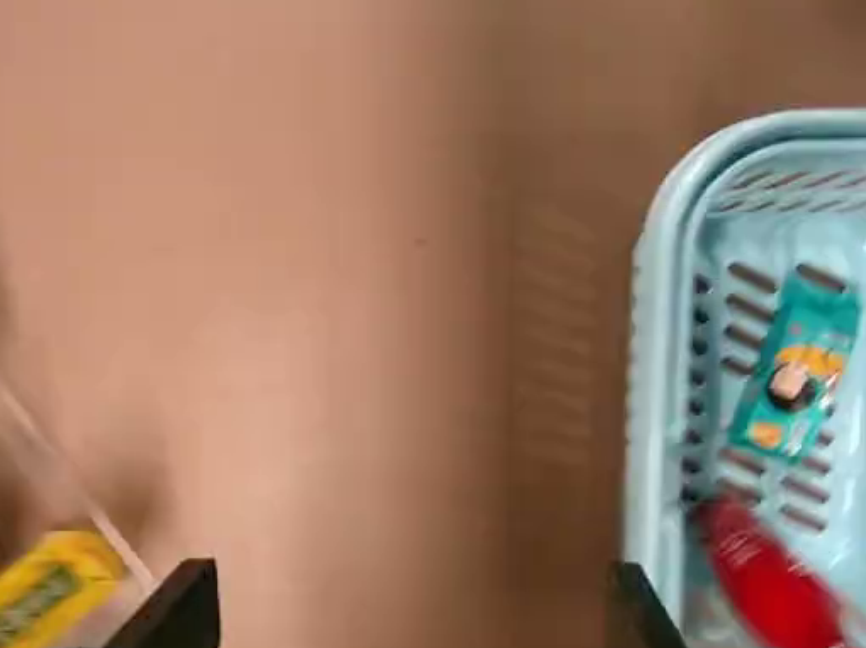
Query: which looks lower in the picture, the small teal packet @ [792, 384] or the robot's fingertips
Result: the robot's fingertips
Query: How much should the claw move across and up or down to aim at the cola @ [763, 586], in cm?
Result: right 18.8 and down 11.2
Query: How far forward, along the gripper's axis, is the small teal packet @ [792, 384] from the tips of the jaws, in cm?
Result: 27.4
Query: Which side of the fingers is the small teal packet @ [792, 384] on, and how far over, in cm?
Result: right 22.4
